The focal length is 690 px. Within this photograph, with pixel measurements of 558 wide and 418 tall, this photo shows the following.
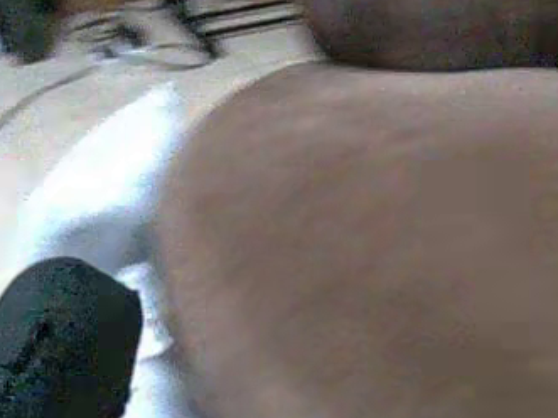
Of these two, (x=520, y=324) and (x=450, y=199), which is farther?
(x=450, y=199)

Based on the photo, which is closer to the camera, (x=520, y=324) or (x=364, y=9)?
(x=520, y=324)

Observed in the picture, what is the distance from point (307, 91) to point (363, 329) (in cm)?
29.7

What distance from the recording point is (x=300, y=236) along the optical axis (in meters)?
0.409

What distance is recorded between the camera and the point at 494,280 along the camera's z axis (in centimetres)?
35.3

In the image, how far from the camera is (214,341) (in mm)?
380

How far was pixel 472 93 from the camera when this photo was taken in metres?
0.571

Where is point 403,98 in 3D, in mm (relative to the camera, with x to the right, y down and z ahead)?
(102, -89, 558)

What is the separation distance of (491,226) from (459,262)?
38 millimetres

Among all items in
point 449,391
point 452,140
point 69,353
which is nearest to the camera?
point 69,353

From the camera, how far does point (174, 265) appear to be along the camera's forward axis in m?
0.444

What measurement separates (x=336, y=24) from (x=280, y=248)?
316mm

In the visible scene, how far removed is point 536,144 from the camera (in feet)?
1.540

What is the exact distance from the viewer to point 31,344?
0.072 metres

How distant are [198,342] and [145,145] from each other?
10.75 inches

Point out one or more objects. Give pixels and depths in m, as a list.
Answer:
- seat (449,309): 0.342 m

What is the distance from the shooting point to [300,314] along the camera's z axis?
0.364 m

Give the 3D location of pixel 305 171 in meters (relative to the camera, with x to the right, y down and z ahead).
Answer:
(0.019, -0.025, 0.463)
